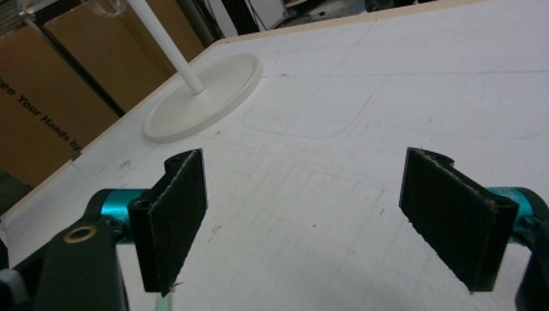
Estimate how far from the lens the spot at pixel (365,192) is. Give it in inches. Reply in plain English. Depth: 7.5 inches.
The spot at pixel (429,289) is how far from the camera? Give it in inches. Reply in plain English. About 5.4 inches.
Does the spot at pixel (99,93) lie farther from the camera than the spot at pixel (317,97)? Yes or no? yes
